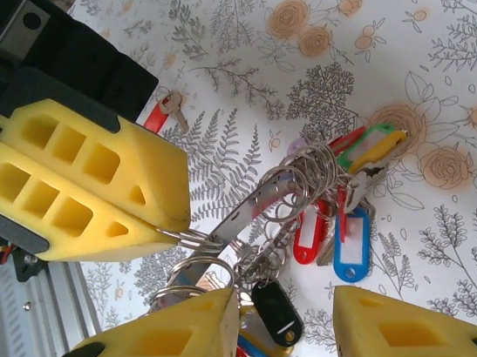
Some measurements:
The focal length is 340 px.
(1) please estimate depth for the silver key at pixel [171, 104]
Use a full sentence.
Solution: The silver key at pixel [171, 104] sits 34.2 centimeters from the camera.
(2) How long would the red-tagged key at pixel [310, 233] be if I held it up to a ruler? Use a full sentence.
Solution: At full length, the red-tagged key at pixel [310, 233] measures close to 4.6 centimeters.
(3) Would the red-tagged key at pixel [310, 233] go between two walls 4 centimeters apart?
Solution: Yes
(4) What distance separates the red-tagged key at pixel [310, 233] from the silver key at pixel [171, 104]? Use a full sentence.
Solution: Going straight from the red-tagged key at pixel [310, 233] to the silver key at pixel [171, 104] covers 20.2 centimeters.
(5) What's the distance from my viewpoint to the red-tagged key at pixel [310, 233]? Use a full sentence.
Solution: Along the camera's viewing axis, the red-tagged key at pixel [310, 233] is 23.7 centimeters out.
